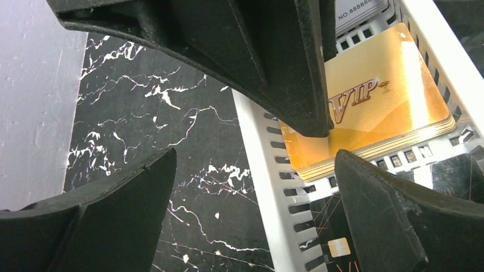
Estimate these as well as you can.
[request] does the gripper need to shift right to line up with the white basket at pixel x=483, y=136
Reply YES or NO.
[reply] YES
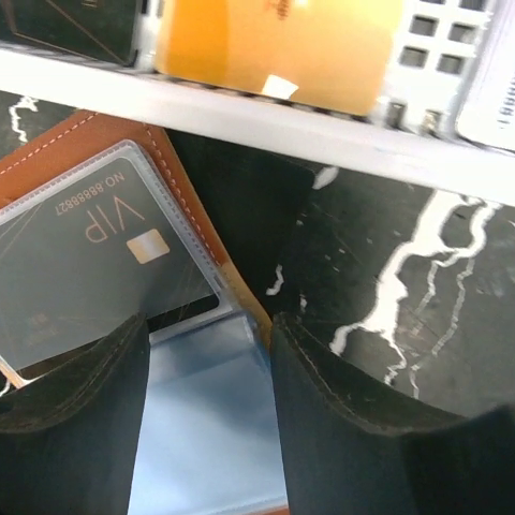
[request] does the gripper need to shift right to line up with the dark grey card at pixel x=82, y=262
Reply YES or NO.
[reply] NO
